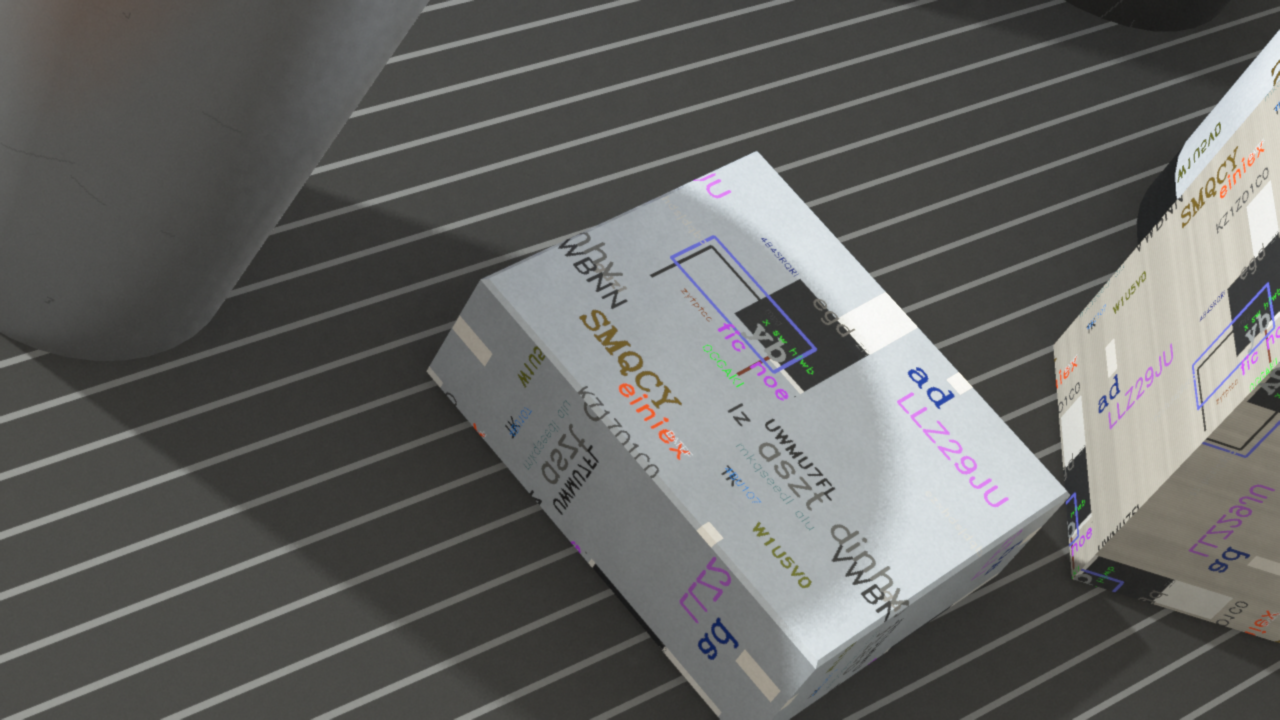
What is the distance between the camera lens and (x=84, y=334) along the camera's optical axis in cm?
42.4

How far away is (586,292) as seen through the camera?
0.446m

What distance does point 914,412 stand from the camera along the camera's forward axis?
46.1cm

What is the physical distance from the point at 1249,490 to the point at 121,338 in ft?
0.631

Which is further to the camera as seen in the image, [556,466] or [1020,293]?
[1020,293]

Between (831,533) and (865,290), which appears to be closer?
(831,533)

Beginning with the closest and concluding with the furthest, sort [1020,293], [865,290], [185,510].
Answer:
[185,510]
[865,290]
[1020,293]

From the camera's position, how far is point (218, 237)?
1.344 ft

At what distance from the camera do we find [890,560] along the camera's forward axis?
0.438 metres

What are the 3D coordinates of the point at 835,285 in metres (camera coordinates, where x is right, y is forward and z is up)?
(0.034, 0.472, 0.013)

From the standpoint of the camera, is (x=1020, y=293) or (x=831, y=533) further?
(x=1020, y=293)

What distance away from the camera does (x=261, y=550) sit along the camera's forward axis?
42.2 cm

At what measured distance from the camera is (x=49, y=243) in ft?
1.332

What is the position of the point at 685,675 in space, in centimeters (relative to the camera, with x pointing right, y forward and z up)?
(0.7, 44.0, -5.1)

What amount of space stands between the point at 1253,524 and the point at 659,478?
0.115 m

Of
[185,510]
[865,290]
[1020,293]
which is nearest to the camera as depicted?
[185,510]

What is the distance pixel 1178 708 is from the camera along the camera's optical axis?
48.2 centimetres

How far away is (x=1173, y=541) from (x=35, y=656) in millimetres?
201

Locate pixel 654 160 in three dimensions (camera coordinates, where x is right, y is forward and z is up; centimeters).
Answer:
(0.3, 51.3, 3.8)

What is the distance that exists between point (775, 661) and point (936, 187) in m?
0.149

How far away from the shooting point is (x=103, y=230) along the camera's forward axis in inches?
15.81

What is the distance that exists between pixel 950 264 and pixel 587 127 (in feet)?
0.252

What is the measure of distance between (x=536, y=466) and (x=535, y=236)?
5.7cm
